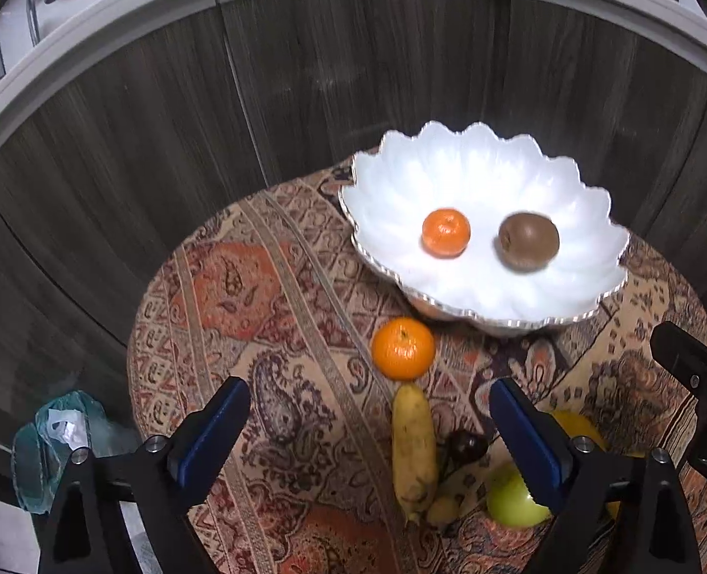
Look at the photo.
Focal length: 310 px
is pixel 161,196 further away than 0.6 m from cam Nope.
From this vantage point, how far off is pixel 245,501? About 0.178 m.
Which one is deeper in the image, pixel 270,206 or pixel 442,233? Pixel 270,206.
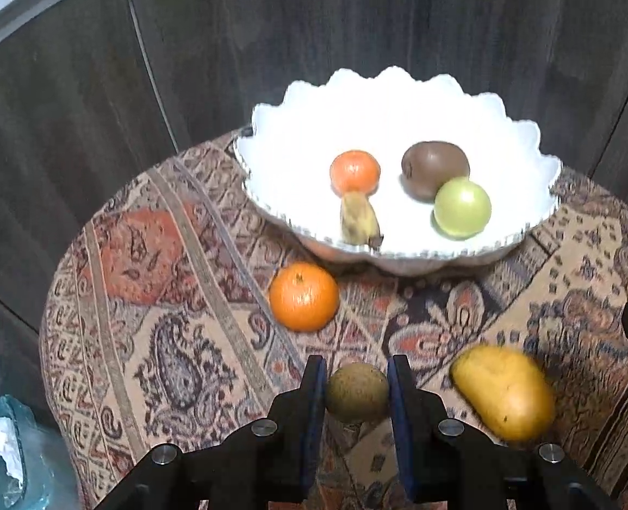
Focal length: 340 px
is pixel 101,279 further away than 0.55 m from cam Nope.
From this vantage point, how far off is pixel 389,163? About 0.330 m.
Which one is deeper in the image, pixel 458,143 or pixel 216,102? Pixel 216,102.
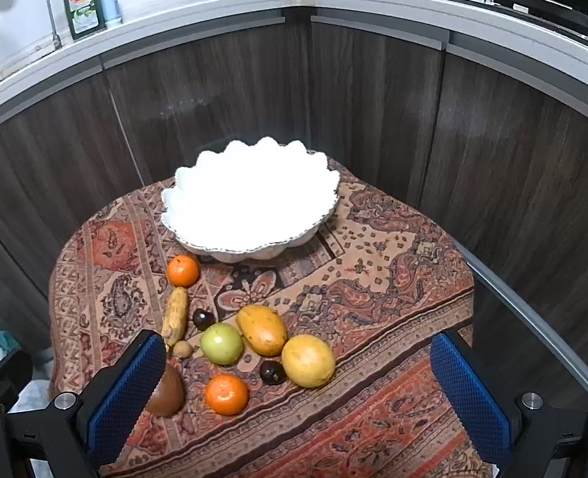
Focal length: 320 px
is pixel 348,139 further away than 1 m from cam Nope.
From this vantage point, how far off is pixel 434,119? About 0.452 m.
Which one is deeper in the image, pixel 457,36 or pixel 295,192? Pixel 295,192.
